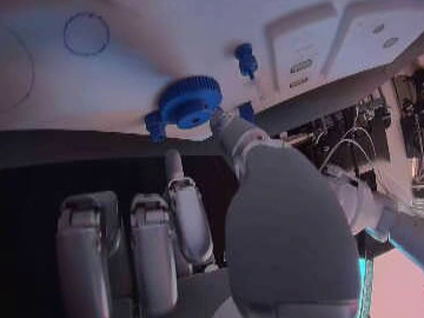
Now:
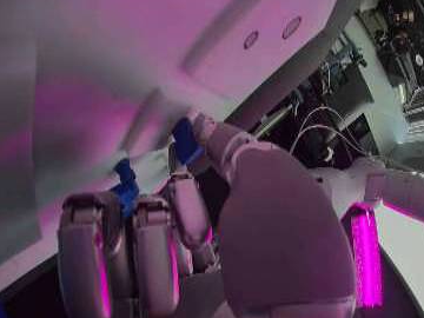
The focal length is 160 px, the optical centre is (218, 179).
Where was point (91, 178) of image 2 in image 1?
[230, 32]
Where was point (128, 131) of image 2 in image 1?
[290, 21]
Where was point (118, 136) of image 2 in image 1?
[286, 15]
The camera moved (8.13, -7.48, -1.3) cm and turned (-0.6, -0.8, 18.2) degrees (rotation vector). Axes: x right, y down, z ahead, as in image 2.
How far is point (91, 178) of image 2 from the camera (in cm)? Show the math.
Same point in image 1: (230, 32)
Lens distortion: too large to triangulate
Depth by eye ≈ 9.8 cm
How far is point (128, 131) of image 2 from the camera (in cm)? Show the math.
Same point in image 1: (290, 21)
Lens distortion: too large to triangulate
Depth by eye ≈ 9.5 cm
